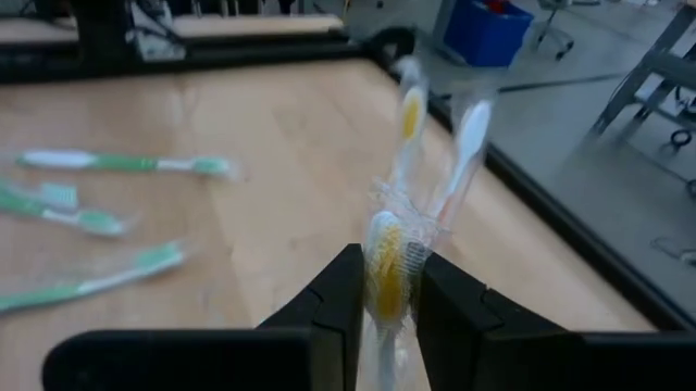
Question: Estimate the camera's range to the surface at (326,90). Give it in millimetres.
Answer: 480 mm

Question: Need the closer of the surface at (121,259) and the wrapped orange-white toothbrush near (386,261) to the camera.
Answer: The wrapped orange-white toothbrush near (386,261)

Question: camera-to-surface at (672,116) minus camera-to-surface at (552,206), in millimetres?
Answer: 1772 mm

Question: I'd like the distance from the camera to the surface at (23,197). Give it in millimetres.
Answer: 280 mm

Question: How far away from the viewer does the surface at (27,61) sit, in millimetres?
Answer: 386 mm

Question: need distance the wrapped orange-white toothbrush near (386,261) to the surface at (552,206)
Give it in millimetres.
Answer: 334 mm

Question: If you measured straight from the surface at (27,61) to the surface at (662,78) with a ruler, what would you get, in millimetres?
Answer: 2883 mm

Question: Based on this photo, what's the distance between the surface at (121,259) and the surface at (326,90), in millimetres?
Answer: 324 mm

